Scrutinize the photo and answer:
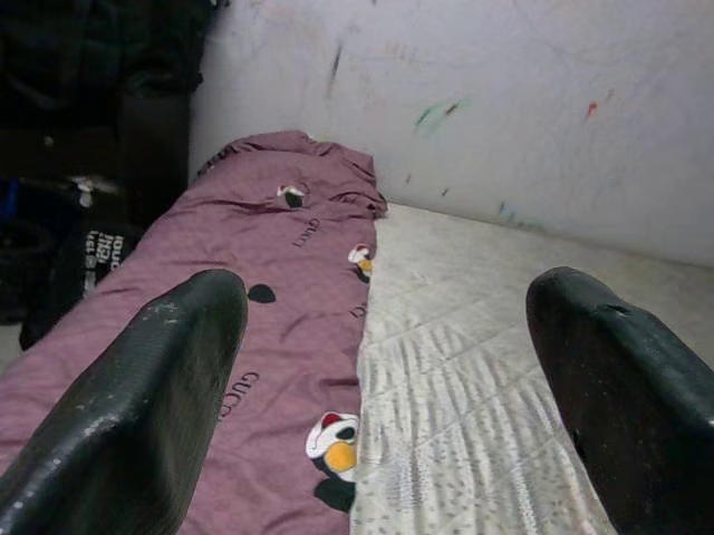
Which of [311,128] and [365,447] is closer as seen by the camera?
[365,447]

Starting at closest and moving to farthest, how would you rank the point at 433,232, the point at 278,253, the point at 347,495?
the point at 347,495, the point at 278,253, the point at 433,232

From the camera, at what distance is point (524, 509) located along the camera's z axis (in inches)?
21.22

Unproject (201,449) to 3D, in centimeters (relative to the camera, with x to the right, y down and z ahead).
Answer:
(-2.8, 3.2, 8.1)

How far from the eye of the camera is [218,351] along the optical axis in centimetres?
8.6

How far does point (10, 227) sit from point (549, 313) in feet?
4.619

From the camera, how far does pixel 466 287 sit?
1006mm

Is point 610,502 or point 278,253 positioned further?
point 278,253

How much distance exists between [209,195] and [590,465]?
105.7cm

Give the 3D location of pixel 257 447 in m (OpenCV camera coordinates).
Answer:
(-0.118, 0.205, 0.518)

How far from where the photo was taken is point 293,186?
45.31 inches

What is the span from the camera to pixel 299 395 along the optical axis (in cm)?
59.8

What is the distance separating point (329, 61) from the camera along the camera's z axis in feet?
4.075

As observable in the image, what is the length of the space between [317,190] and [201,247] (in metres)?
0.384

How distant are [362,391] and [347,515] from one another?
0.675 ft

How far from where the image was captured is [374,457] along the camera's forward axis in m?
0.565

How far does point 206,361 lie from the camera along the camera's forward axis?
7.9 cm

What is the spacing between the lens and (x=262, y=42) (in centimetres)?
122.8

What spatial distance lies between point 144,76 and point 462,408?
889 mm

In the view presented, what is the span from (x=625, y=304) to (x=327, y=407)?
549 millimetres

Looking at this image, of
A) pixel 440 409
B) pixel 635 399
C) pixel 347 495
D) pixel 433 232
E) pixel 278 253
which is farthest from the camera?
pixel 433 232

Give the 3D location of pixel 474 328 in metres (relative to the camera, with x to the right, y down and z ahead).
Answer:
(0.218, 0.115, 0.865)

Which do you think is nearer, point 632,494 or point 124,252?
point 632,494
